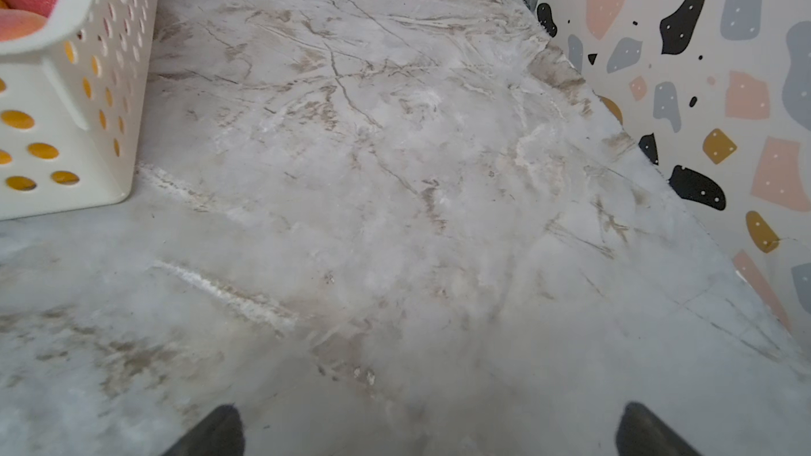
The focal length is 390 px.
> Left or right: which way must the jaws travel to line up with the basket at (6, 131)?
Left.
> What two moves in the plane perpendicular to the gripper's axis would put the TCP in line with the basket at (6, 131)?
Left by 0.155 meters; up by 0.047 meters.
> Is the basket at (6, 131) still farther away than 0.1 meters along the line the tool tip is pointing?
No.
